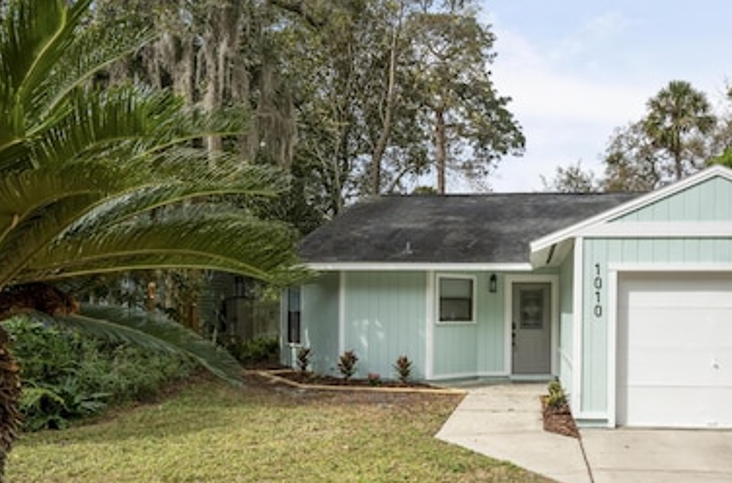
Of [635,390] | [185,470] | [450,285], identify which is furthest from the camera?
[450,285]

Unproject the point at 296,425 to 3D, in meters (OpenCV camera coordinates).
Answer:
(-0.85, 2.36, 7.59)

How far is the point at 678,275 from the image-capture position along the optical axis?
6932 millimetres

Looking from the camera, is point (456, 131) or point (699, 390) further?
point (456, 131)

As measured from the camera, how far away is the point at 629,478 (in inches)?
200

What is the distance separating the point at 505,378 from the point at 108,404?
6652 millimetres

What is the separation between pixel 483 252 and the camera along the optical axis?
35.6 ft

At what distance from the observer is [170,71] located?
12.9 m

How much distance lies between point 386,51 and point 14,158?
18.2 m

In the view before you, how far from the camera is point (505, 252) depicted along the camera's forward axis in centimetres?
1072

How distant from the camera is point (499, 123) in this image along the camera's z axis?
23.8 m

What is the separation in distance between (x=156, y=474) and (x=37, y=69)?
427 cm

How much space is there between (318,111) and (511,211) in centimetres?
850

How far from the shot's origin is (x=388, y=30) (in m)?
19.0

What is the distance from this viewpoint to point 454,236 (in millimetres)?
11810

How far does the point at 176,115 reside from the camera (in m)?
2.84

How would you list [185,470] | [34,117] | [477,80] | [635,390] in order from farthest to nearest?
[477,80], [635,390], [185,470], [34,117]

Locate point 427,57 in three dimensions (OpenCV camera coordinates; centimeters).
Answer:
(209, -595, 1968)

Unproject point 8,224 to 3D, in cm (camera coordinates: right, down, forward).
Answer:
(-122, -5, 226)

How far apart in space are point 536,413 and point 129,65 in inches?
402

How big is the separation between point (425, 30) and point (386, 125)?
3177 mm

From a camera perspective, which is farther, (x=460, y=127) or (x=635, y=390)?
(x=460, y=127)

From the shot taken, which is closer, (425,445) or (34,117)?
(34,117)
